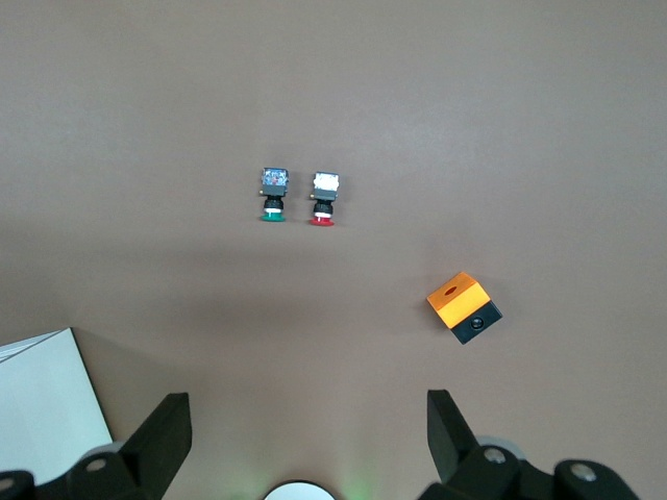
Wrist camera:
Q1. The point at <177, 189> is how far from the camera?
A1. Roughly 62.7 centimetres from the viewpoint.

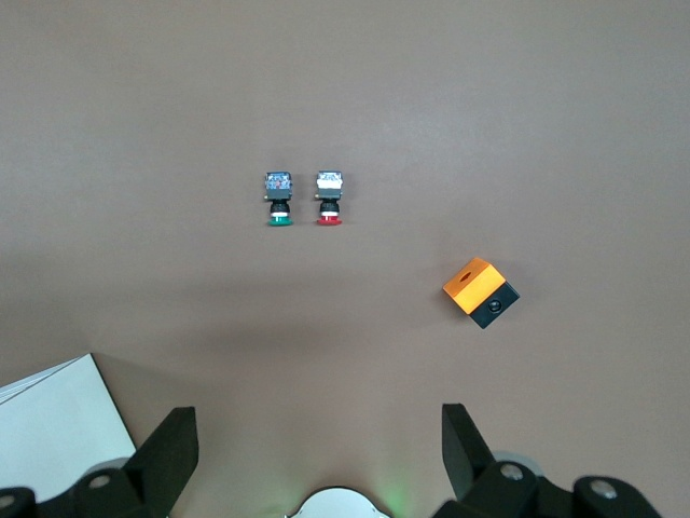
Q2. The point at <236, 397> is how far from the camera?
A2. Roughly 69.9 centimetres from the viewpoint.

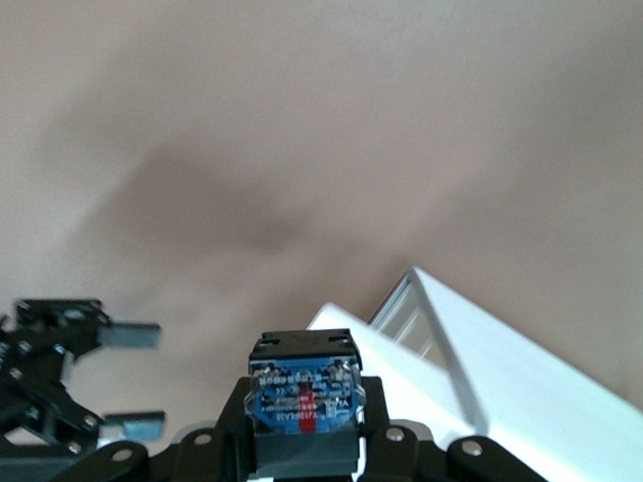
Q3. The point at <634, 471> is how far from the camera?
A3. Roughly 29.8 centimetres from the viewpoint.

